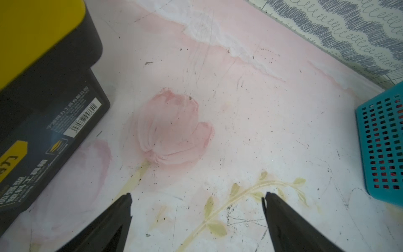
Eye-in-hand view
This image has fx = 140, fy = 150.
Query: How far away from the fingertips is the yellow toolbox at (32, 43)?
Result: 118 millimeters.
